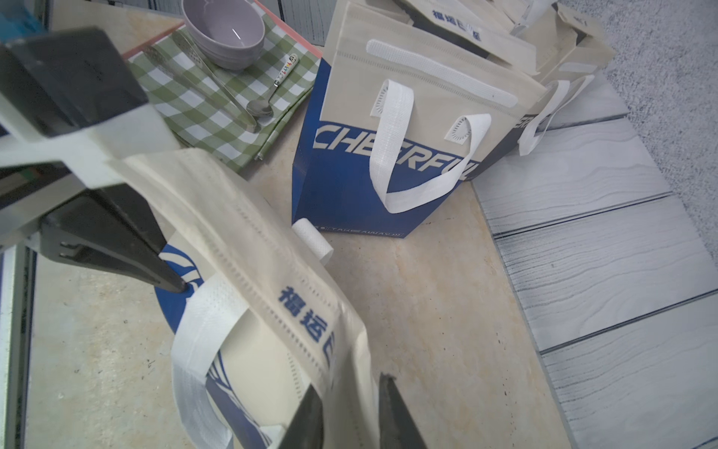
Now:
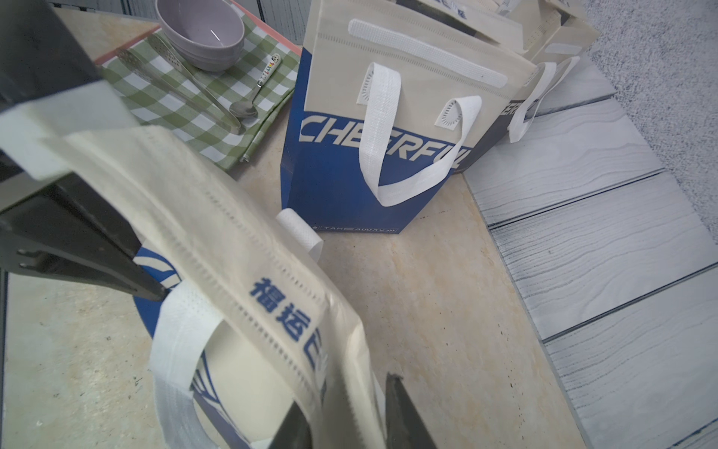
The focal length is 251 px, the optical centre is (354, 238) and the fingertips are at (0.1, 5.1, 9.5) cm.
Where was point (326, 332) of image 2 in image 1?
[338, 335]
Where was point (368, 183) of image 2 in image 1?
[376, 191]
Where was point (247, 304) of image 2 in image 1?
[277, 308]
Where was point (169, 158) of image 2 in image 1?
[206, 178]
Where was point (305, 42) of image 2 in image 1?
[324, 51]
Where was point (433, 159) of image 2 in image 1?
[441, 170]
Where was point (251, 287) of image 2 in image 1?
[279, 294]
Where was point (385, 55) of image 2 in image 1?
[400, 73]
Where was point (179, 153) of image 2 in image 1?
[214, 174]
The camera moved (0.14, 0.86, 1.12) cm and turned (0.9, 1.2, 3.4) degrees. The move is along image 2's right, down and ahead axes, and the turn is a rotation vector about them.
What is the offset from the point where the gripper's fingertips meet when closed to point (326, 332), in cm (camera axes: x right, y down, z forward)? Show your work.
Same point in image 1: (338, 335)
Lens distortion: small, but non-square pixels can throw off triangulation
Depth ≈ 8.8 cm
Right of the camera ≈ -1.0 cm
Down from the camera ≈ 3.1 cm
Offset = (right, down, depth) - fingertips = (-1.0, 3.1, 8.8) - (0.1, 5.1, 9.5) = (-1.1, -2.0, -0.7) cm
Between the fingers? no
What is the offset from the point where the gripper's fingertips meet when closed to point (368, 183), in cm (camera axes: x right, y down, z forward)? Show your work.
Same point in image 1: (376, 191)
Lens distortion: small, but non-square pixels can throw off triangulation
Depth ≈ 26.6 cm
Right of the camera ≈ 1.5 cm
Down from the camera ≈ -5.4 cm
Offset = (right, down, depth) - fingertips = (1.5, -5.4, 26.6) - (0.1, 5.1, 9.5) = (1.4, -10.5, 17.1) cm
Between the fingers? no
